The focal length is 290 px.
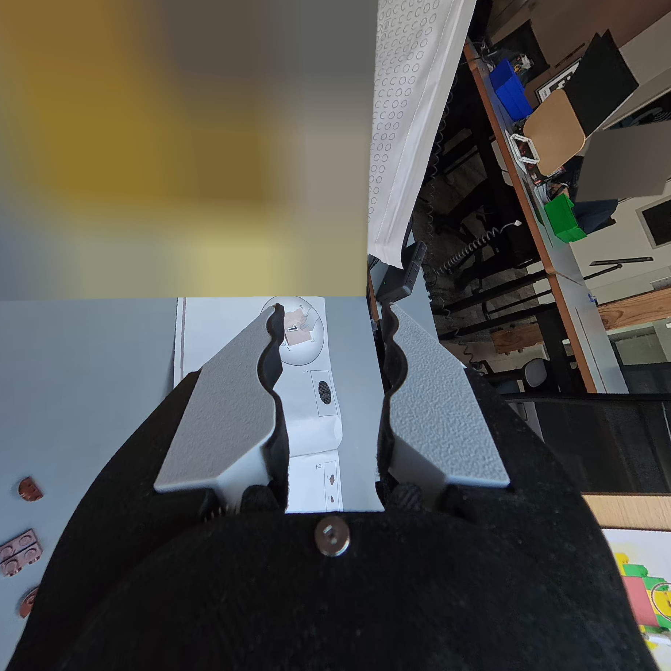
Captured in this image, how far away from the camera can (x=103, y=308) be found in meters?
0.239

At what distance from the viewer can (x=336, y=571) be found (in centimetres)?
4.7

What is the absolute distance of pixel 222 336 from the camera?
0.293 metres

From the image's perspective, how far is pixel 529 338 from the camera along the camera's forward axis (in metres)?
2.339

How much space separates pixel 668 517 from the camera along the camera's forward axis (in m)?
0.254

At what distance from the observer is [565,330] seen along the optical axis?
1331 millimetres

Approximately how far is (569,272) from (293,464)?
183.0 cm

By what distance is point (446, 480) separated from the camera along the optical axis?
6.3 cm

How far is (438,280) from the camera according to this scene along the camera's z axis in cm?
223.3

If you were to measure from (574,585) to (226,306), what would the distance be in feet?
1.008

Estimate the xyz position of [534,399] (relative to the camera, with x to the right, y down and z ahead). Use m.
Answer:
(0.692, 0.221, 1.021)

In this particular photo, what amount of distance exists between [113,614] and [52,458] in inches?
8.91

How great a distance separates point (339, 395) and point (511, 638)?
0.329 metres

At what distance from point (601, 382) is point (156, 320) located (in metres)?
1.700

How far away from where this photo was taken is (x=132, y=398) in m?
0.235

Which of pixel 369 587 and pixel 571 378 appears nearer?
pixel 369 587

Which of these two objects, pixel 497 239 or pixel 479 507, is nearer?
pixel 479 507

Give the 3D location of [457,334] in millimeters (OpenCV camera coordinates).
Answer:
(829, -10, 1991)

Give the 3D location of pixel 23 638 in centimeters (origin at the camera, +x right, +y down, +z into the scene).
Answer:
(-4.5, 4.4, 4.4)

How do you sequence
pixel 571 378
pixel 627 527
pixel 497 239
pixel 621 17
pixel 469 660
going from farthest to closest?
pixel 621 17, pixel 497 239, pixel 571 378, pixel 627 527, pixel 469 660

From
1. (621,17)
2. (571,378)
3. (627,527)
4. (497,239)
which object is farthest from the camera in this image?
(621,17)

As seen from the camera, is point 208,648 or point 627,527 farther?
point 627,527

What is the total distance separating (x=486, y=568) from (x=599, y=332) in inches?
81.94
